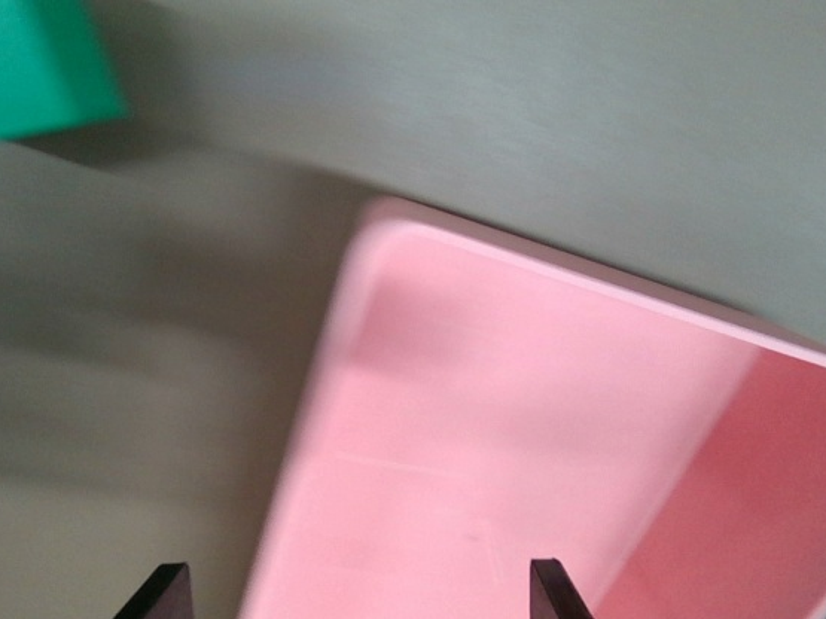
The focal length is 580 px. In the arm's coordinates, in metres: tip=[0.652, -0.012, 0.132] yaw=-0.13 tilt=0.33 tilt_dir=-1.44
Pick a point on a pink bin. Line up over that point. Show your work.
Pink bin: at (517, 493)
Spot straight below the gripper: (350, 368)
Offset right in the picture ~ 0.092 m
Offset up in the picture ~ -0.085 m
Picture right, in the arm's axes = (cos(yaw), sin(yaw)) = (cos(-0.13), sin(-0.13)) = (0.992, -0.130)
Picture up, in the arm's axes = (-sin(yaw), cos(yaw)) = (0.130, 0.992)
Move = offset right * picture right + offset up * picture up = 0.092 * (0.992, -0.130) + (-0.085) * (0.130, 0.992) = (0.080, -0.096) m
Target = tip + move = (0.652, -0.012) + (0.080, -0.096) = (0.732, -0.108) m
Distance to move = sqrt(0.080**2 + (-0.096)**2) = 0.125 m
Already lined up (within 0.02 m)? 0.125 >= 0.02, so no
